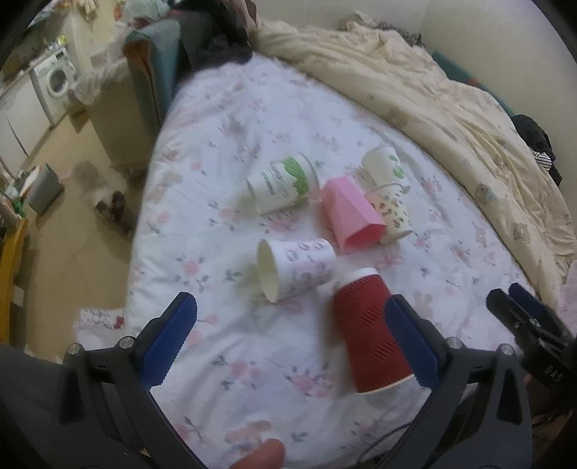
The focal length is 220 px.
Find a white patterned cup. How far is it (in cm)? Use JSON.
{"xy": [291, 267], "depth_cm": 20.9}
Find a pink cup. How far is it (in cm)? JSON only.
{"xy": [357, 225], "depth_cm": 25.6}
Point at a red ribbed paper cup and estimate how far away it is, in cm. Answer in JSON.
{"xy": [379, 365], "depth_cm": 16.6}
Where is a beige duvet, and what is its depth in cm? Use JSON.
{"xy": [455, 121], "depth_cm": 49.0}
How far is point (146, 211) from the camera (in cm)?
26.4
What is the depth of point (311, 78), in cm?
57.1
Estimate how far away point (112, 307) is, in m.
0.604
